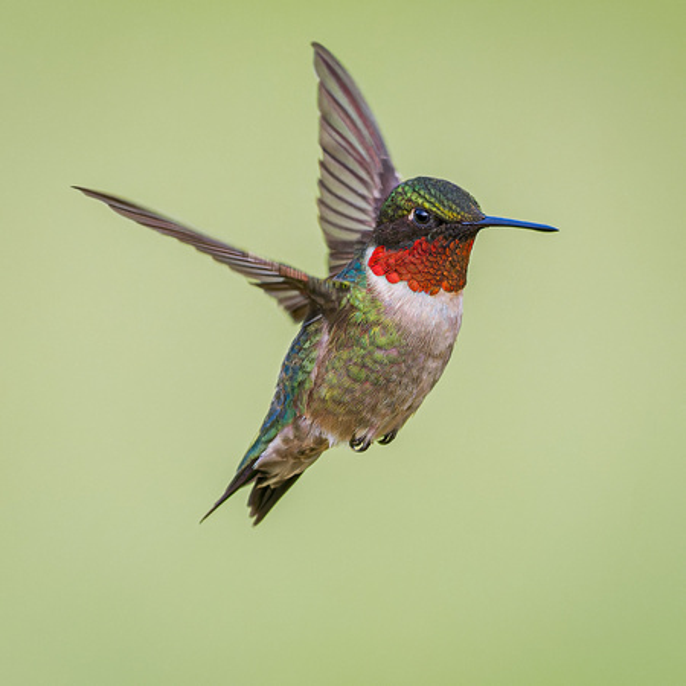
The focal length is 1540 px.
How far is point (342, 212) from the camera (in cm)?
27.6
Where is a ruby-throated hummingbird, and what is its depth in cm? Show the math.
Pixel: (357, 301)
Edge pixels: (261, 520), (352, 81)
Apparent span = sqrt((352 - 261)^2 + (520 - 81)^2) = 448 px
True span ≈ 7.0 cm
Depth = focal length * true span / apparent span = 1540 * 7.0 / 448 = 24.1 cm
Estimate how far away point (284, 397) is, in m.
0.258
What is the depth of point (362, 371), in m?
0.239
